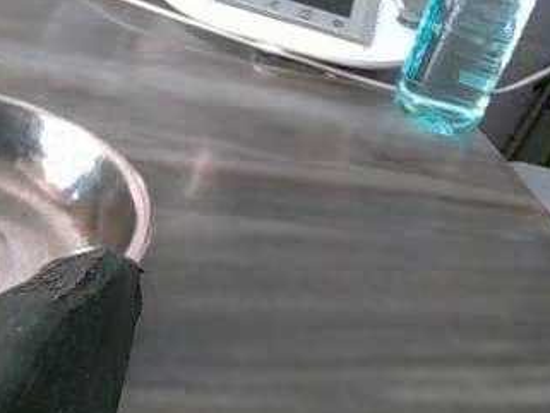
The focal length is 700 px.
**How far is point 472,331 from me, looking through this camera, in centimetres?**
30cm

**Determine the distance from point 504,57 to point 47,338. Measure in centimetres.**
48cm

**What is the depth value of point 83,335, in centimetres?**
8cm

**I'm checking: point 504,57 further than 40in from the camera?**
no

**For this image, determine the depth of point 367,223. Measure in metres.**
0.36m

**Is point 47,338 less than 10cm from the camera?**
yes

